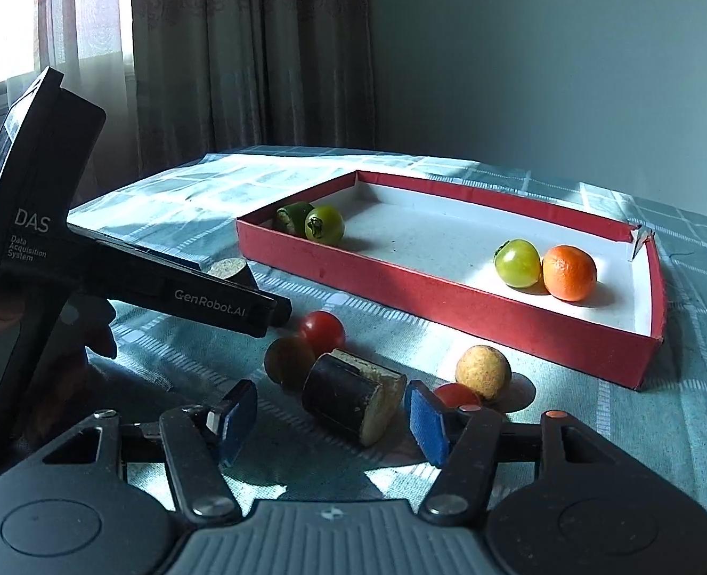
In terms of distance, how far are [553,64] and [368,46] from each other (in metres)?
0.651

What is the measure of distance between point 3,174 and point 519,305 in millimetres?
241

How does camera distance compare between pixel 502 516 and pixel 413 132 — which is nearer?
pixel 502 516

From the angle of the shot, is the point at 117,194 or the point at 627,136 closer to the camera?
the point at 117,194

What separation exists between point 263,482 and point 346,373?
0.189 feet

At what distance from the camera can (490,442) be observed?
7.7 centimetres

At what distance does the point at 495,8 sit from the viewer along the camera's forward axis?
35.65 inches

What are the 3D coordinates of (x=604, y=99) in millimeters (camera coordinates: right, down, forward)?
(678, -500, 827)

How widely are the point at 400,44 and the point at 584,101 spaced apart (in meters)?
0.633

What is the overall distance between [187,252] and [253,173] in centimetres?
27.4

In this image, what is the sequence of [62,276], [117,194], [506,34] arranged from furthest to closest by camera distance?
[506,34] → [117,194] → [62,276]

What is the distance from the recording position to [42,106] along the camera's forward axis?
10.0 cm

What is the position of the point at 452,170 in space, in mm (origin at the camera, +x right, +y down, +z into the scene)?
(152, -176, 578)

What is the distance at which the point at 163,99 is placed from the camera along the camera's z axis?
2.878 feet

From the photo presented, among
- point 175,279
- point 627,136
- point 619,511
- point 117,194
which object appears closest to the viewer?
point 619,511

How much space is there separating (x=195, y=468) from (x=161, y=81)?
1071 mm

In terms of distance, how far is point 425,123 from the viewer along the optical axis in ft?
4.068

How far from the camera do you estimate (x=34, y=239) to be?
11.2cm

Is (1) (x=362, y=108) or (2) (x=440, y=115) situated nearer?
(2) (x=440, y=115)

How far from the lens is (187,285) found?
16.2cm

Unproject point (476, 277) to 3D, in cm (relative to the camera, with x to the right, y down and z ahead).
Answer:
(9.3, -0.8, 29.2)

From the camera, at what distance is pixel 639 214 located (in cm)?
43.5

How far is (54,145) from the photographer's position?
11.0 cm
